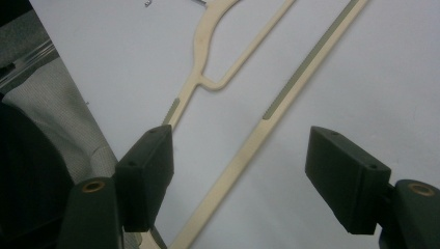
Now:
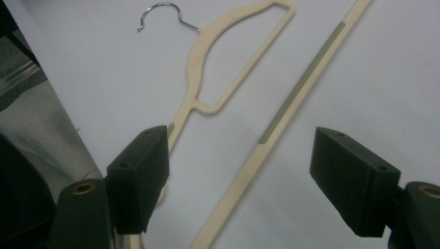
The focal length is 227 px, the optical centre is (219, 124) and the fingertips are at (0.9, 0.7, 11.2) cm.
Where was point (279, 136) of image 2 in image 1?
[284, 113]
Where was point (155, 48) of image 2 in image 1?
[162, 22]
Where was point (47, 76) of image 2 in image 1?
[58, 51]
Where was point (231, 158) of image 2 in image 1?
[235, 133]
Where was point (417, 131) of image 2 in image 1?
[429, 111]
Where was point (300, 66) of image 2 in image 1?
[308, 43]
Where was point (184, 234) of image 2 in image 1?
[186, 203]
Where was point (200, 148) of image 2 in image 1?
[204, 123]
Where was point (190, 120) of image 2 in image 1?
[195, 95]
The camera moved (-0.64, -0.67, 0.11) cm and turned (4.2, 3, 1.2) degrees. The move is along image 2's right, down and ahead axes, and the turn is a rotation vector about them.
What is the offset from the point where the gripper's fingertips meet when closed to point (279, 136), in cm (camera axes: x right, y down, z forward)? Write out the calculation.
Same point in image 1: (284, 113)
Lens distortion: small
Corrected for the turn = (284, 113) rotated by (-4.2, -3, -1.2) degrees = (271, 128)
Disparity in x = 271 - 279 = -8 px, too small to triangulate
Estimated depth: about 18.5 cm
Right of the camera = (x - centre x) * depth / focal length = (279 - 219) * 18.5 / 227 = 4.9 cm
Down from the camera = (y - centre y) * depth / focal length = (136 - 124) * 18.5 / 227 = 1.0 cm
Offset = (right, down, depth) - fingertips = (4.9, 1.0, 18.5) - (0.9, 0.7, 11.2) = (4.0, 0.3, 7.3) cm
Between the fingers? no
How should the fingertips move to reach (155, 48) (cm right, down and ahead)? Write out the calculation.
Same point in image 1: (162, 22)
Lens distortion: small
Corrected for the turn = (162, 22) rotated by (-4.2, -3, -1.2) degrees = (149, 41)
Disparity in y = 41 - 48 = -7 px, too small to triangulate
Estimated depth: about 24.3 cm
Right of the camera: about -7.0 cm
Down from the camera: about -8.2 cm
Offset = (right, down, depth) - fingertips = (-7.0, -8.2, 24.3) - (0.9, 0.7, 11.2) = (-7.9, -8.9, 13.1) cm
Between the fingers? no
